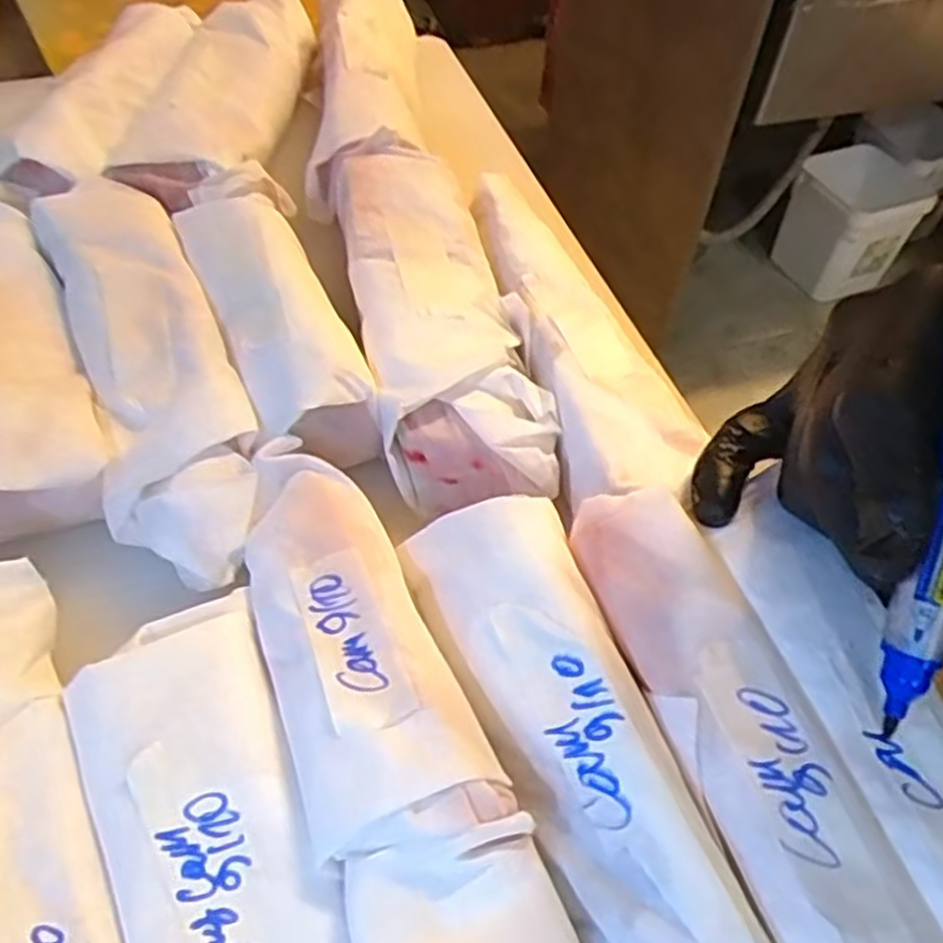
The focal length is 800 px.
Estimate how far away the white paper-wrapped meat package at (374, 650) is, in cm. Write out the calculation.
Endpoints: (252, 457), (421, 802)
Real size ~ 11.8 cm
Size in the image = sqrt((421 - 252)**2 + (802 - 457)**2) = 384 px
Depth = focal length * real size / size in the image = 800 * 11.8 / 384 = 24.6 cm
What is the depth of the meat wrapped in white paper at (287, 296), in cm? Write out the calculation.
Endpoints: (220, 172), (350, 467)
Real size ~ 13.8 cm
Size in the image = sqrt((350 - 220)**2 + (467 - 172)**2) = 322 px
Depth = focal length * real size / size in the image = 800 * 13.8 / 322 = 34.3 cm
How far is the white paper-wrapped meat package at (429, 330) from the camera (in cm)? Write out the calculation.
Endpoints: (394, 145), (472, 503)
Real size ~ 16.0 cm
Size in the image = sqrt((472 - 394)**2 + (503 - 145)**2) = 366 px
Depth = focal length * real size / size in the image = 800 * 16.0 / 366 = 35.0 cm
